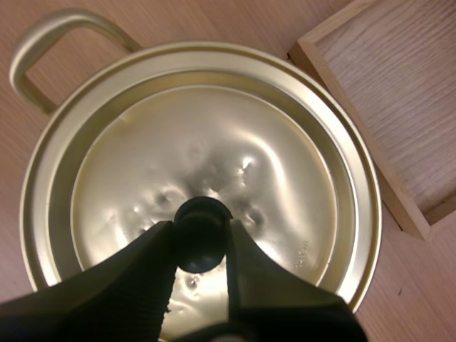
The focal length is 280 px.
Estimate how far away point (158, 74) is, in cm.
12.7
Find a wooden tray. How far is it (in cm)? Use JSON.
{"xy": [382, 55], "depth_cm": 19.2}
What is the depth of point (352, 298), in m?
0.14
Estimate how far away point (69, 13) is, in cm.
10.8
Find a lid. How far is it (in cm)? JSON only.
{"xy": [182, 121], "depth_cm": 14.1}
